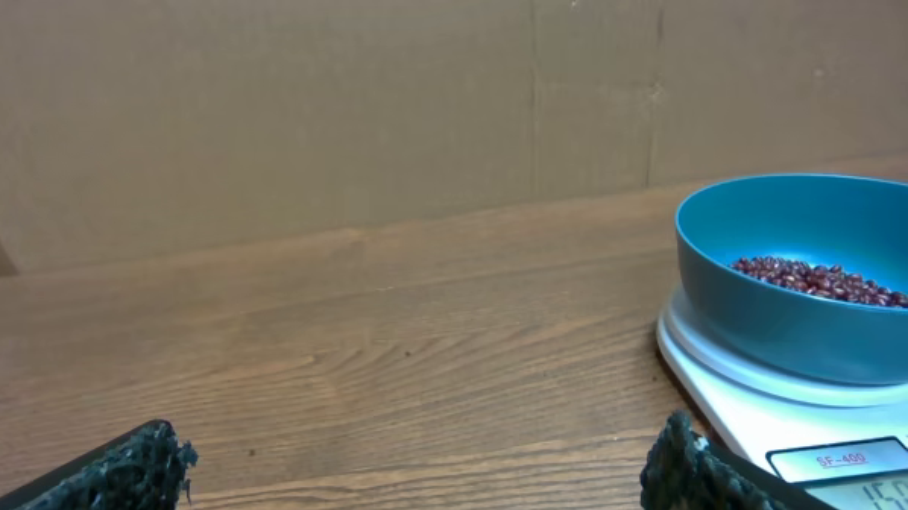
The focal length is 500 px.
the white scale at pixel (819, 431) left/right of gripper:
right
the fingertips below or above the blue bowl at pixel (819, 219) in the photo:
below
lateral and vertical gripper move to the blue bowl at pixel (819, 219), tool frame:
right 27.7 cm and down 4.3 cm
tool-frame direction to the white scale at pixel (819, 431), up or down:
down
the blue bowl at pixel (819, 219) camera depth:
34.2 cm
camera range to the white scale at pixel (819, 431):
25.7 cm
